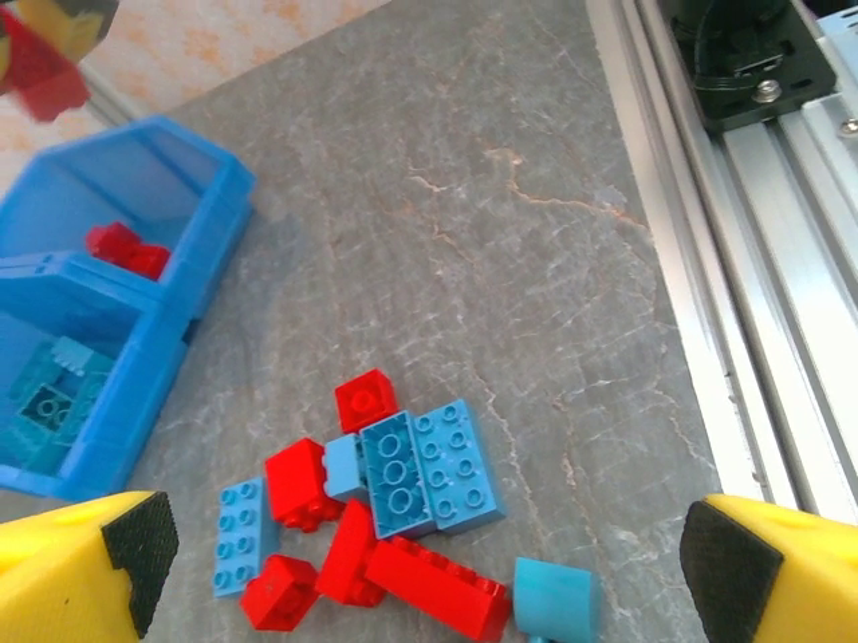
> Camera distance of the long red bar at column 436, row 590?
Somewhere near 9.3 inches.
> Which way, up or down in the wrist camera picture, should the jaws move so they point straight at the long red bar at column 436, row 590?
Go down.
